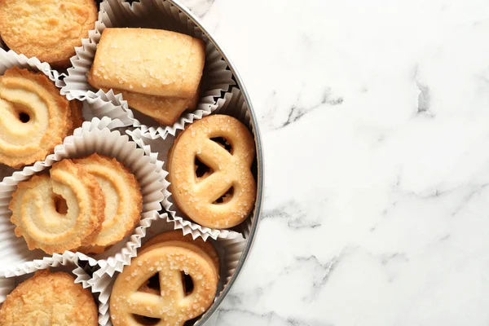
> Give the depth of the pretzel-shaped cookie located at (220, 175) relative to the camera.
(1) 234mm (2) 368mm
(2) 368mm
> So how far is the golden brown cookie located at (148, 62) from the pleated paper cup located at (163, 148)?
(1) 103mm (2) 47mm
(2) 47mm
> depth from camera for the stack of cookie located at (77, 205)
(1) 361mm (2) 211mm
(1) 361mm
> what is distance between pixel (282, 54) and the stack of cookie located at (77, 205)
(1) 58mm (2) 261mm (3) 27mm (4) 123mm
(4) 123mm
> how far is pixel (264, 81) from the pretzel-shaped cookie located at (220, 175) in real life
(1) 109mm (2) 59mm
(2) 59mm
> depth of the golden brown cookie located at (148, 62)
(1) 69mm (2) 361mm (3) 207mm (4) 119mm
(2) 361mm
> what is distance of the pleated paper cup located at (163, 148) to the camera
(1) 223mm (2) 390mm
(2) 390mm
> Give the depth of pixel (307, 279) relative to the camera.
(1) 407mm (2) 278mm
(1) 407mm
